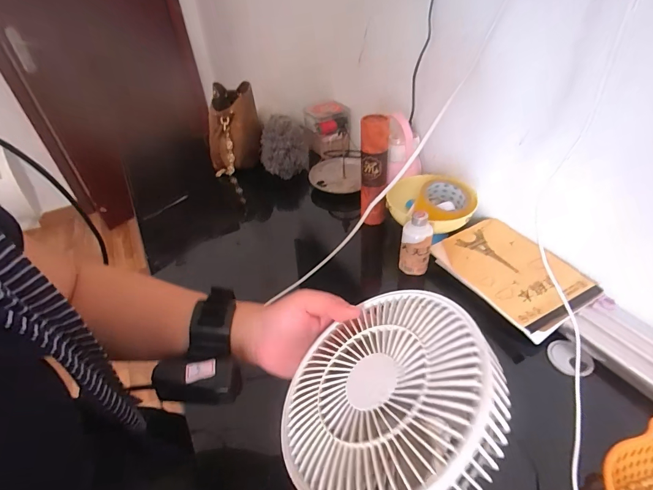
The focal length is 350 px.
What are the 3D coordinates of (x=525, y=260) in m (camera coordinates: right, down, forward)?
(0.343, 0.027, 0.608)

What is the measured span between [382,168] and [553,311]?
0.386m

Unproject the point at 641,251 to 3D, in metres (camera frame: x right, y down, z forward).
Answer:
(0.473, 0.010, 0.530)

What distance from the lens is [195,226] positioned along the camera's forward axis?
117.5cm

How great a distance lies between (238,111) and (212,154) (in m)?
0.141

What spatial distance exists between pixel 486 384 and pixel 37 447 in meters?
0.406

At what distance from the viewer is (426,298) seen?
252mm

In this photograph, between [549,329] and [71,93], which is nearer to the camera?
[549,329]

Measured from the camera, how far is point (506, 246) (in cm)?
64.5

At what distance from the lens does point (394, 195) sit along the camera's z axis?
79.9 cm

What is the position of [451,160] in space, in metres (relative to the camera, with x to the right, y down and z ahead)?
(0.261, -0.177, 0.735)

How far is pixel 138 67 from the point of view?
3.884ft

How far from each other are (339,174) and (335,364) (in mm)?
761

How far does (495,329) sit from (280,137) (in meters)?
0.685

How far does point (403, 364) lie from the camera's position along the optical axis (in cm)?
22.2

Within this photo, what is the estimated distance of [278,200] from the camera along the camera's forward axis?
1091mm

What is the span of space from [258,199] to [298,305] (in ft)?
2.744

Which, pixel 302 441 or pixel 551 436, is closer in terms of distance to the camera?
pixel 302 441

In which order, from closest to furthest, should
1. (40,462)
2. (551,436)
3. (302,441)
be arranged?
(302,441)
(40,462)
(551,436)

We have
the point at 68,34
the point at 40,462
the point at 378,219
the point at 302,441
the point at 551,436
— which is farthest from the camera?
the point at 68,34

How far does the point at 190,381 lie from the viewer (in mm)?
286

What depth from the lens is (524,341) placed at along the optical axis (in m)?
0.556
